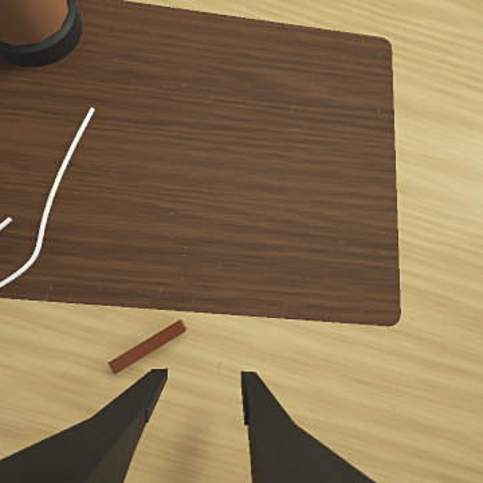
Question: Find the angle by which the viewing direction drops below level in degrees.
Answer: 77 degrees

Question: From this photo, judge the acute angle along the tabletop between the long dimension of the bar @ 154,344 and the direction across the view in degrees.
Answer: 31 degrees

